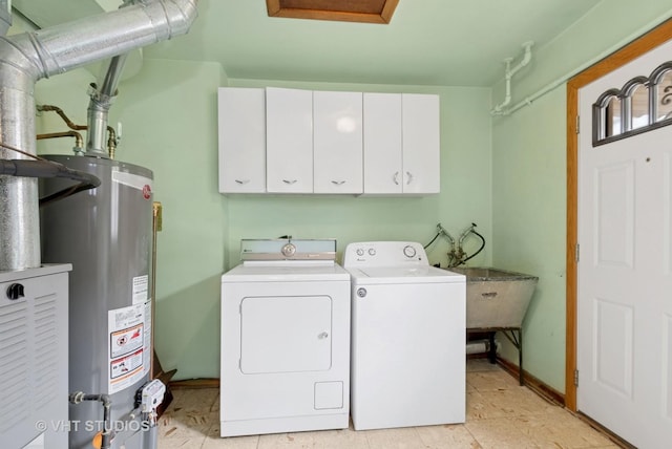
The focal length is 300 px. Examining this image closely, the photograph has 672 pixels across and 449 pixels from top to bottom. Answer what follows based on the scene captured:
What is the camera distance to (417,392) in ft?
5.91

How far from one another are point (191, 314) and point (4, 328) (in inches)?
67.6

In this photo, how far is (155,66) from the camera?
229 cm

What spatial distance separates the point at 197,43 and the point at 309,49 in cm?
76

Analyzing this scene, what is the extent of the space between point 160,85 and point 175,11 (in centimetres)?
120

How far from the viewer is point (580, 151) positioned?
1.88 metres

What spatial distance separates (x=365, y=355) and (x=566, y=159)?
1.80 metres

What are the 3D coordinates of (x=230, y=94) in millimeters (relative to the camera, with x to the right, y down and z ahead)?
(-756, -929, 2166)

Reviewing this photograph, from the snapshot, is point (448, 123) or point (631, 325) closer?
point (631, 325)

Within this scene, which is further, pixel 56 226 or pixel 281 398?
pixel 281 398

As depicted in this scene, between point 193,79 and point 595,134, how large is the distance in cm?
274

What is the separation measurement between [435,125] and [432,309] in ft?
4.58

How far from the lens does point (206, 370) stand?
2352mm

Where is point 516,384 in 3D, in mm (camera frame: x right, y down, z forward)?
(1380, 1227, 2316)

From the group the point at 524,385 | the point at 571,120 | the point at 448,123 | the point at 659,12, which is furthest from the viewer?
the point at 448,123

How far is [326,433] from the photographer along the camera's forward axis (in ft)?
5.83

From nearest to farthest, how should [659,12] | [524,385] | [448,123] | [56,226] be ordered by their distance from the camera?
1. [56,226]
2. [659,12]
3. [524,385]
4. [448,123]

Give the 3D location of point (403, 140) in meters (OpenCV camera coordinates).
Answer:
(0.52, -0.64, 2.30)

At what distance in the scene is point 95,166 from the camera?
111cm

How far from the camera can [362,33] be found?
6.44 ft

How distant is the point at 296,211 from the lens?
2613 millimetres

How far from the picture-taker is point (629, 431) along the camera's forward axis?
159 centimetres
